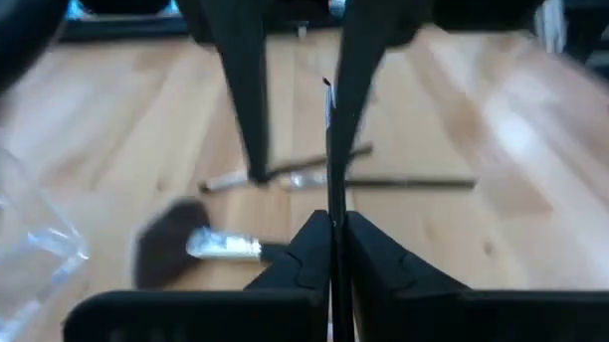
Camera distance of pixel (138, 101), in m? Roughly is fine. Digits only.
0.35
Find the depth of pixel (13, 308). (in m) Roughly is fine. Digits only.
0.18
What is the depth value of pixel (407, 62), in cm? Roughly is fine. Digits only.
39
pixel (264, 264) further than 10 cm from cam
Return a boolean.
true
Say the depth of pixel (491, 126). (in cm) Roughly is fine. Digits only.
29
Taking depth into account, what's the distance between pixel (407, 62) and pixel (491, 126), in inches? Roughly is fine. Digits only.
6
